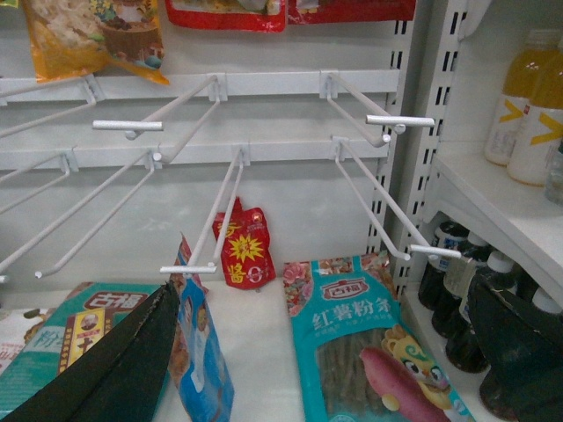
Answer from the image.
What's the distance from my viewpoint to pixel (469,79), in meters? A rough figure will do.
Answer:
0.52 m
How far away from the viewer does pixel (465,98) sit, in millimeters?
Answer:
538 mm
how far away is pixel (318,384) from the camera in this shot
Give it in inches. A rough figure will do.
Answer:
18 in
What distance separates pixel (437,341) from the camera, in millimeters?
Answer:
614 mm
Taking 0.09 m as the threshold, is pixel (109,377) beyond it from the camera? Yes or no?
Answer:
No
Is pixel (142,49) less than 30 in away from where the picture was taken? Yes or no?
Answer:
Yes
